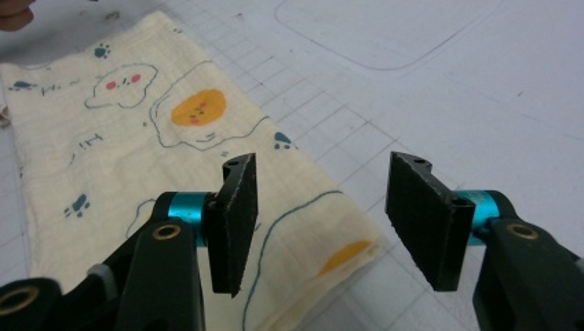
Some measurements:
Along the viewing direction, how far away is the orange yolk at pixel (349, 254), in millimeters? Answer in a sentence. From the lens, the orange yolk at pixel (349, 254) is about 126 mm away.
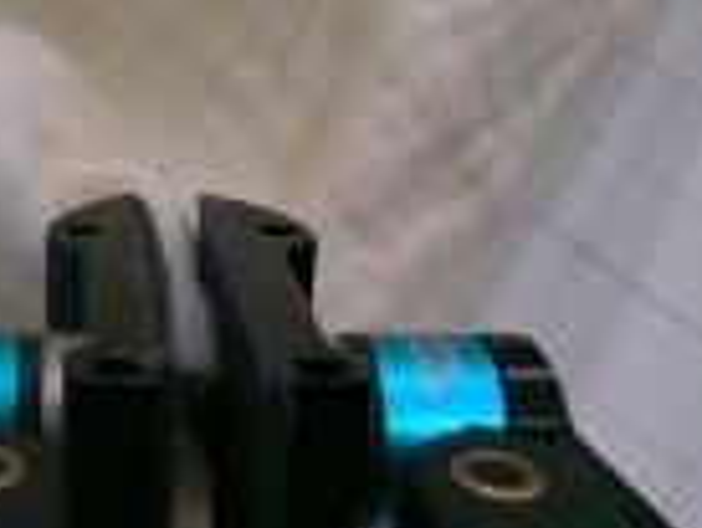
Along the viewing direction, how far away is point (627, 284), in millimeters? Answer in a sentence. From the lens, point (627, 284) is about 166 mm away.
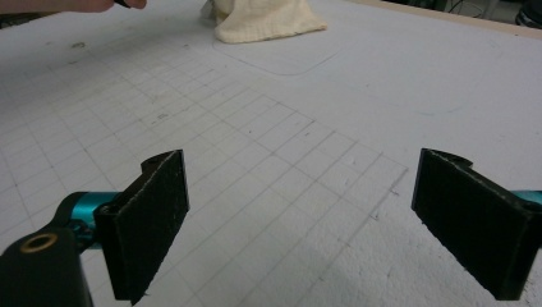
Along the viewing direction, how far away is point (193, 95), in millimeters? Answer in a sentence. From the lens, point (193, 95) is about 264 mm away.
